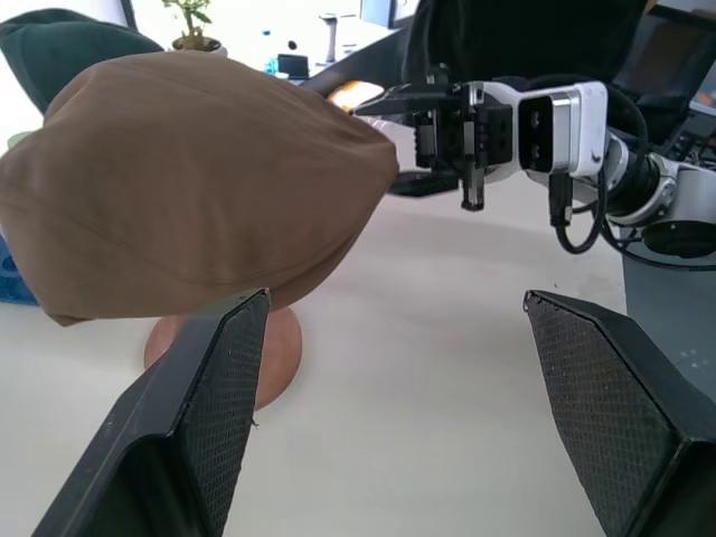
[request] I'm trying to figure out how much farther back the spot at pixel x=275, y=92 is than the spot at pixel x=151, y=192. Any idea?
[reply] 4.5cm
[request] i need the depth for the spot at pixel x=227, y=212
[reply] 22.2cm
[request] Does the spot at pixel x=603, y=93 appear closer to the camera than the spot at pixel x=584, y=350 in this picture?
[reply] Nope
